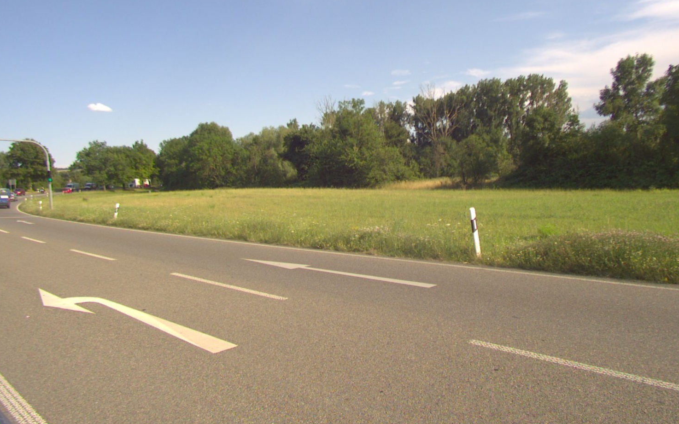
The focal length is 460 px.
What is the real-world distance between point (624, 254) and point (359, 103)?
6132 centimetres

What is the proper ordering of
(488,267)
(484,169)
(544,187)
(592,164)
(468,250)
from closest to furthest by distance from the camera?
(488,267) < (468,250) < (592,164) < (544,187) < (484,169)

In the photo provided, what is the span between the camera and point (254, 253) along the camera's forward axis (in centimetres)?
1112

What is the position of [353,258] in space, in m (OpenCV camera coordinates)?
(0.32, 0.98, 10.13)

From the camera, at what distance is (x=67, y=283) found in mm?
7970

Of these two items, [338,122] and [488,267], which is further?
[338,122]

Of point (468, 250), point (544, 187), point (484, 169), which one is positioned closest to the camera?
point (468, 250)

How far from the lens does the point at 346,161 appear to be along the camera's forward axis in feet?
224

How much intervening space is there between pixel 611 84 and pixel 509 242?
1624 inches

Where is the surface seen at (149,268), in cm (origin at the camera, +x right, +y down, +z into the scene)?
(-374, 108, 927)

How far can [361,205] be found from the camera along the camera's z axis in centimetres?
2585

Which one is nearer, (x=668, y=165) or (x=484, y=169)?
(x=668, y=165)

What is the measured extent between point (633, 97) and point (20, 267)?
45367mm

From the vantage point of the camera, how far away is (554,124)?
4213 cm

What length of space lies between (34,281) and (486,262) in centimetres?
816

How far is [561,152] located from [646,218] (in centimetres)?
3104

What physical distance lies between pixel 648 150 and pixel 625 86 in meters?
8.36

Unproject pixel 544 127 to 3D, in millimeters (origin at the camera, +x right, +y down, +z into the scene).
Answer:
(19573, -7780, 42764)

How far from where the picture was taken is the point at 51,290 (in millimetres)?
7458

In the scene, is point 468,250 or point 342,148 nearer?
point 468,250

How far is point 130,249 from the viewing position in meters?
12.7

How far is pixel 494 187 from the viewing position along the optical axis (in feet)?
150

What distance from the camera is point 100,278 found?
8512 millimetres
